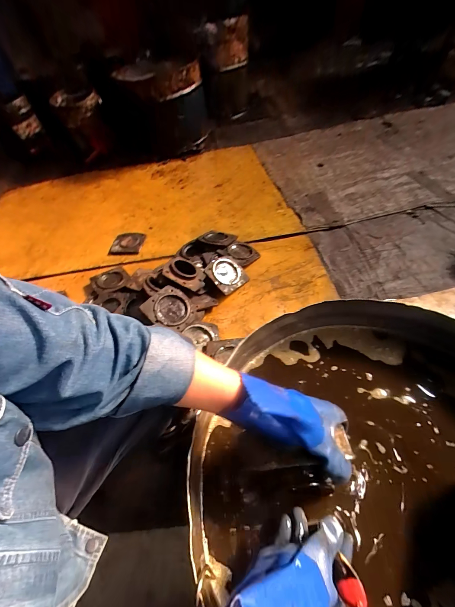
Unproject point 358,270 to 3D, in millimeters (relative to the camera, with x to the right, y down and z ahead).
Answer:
(546, -138, 1170)

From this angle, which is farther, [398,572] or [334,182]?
[334,182]

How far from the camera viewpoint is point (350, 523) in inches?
15.62

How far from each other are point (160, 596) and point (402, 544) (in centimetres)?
51.1

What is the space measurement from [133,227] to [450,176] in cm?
188.7

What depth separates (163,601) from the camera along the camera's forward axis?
1.899 feet

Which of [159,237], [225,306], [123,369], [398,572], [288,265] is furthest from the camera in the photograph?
[159,237]

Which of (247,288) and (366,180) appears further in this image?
(366,180)

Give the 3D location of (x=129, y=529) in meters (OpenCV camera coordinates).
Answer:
(-0.239, 0.552, 0.684)

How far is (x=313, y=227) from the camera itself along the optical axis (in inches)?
55.58

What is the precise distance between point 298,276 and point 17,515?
1.09 m

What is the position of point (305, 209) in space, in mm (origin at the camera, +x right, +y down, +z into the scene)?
(430, -515, 1542)

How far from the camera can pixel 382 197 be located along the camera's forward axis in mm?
1555

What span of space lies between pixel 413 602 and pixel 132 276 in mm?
1246

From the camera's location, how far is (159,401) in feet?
1.11

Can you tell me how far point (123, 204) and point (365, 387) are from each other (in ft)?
6.18

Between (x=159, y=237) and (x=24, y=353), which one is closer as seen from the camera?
(x=24, y=353)

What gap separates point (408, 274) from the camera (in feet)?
3.65

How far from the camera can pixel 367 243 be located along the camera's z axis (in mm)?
1296

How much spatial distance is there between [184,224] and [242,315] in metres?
0.78

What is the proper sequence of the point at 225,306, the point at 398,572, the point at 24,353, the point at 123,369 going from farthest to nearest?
1. the point at 225,306
2. the point at 398,572
3. the point at 123,369
4. the point at 24,353

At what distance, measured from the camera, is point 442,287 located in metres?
1.06

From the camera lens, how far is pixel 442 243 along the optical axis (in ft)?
4.29
